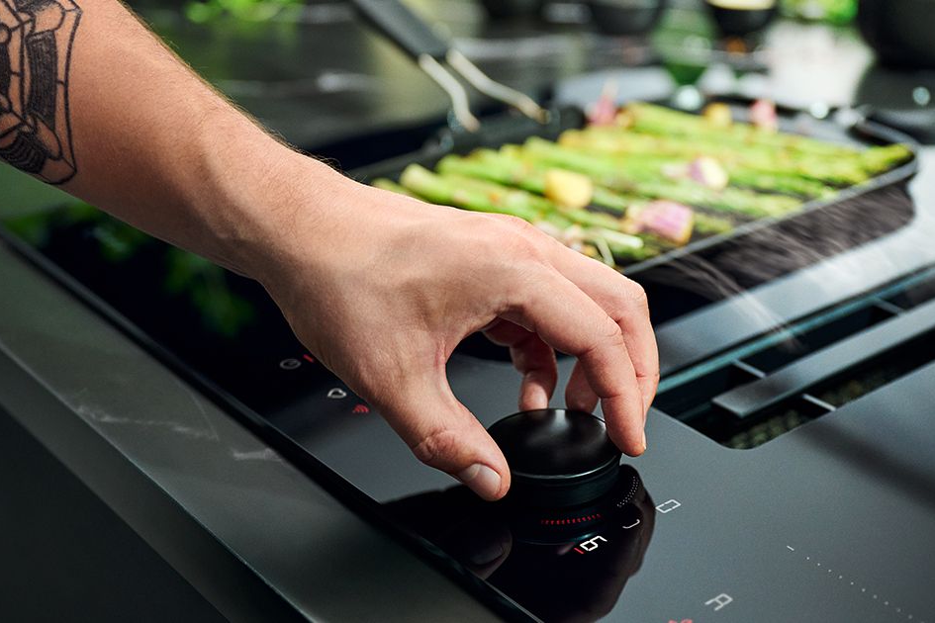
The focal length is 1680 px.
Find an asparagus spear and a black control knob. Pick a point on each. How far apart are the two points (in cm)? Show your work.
Asparagus spear: pixel (722, 154), depth ≈ 107.4 cm
Black control knob: pixel (557, 456), depth ≈ 68.5 cm
Offset in the image plane ≈ 19.1 cm
Depth offset = 107.4 - 68.5 = 38.9 cm
Total distance = √(offset in the image plane² + depth offset²) = √(19.1² + 38.9²) = 43.3 cm
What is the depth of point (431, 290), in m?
0.660
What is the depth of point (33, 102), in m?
0.727
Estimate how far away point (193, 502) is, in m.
0.693
